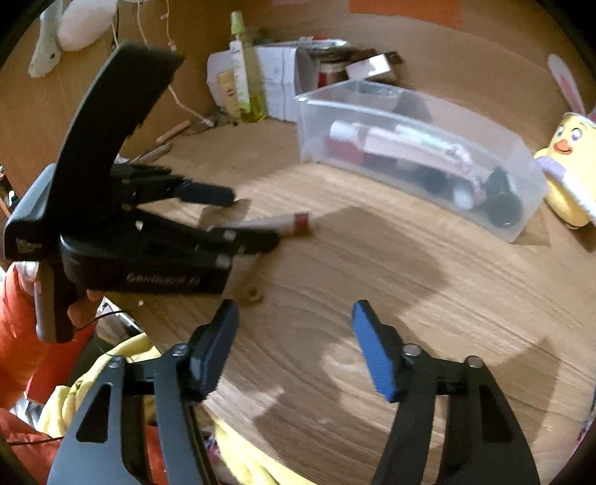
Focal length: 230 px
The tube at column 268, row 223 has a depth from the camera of 0.171 metres.
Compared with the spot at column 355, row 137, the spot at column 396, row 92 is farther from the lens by 0.054 metres.
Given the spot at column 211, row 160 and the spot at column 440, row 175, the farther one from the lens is the spot at column 211, row 160.
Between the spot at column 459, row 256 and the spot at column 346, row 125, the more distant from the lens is the spot at column 346, row 125.
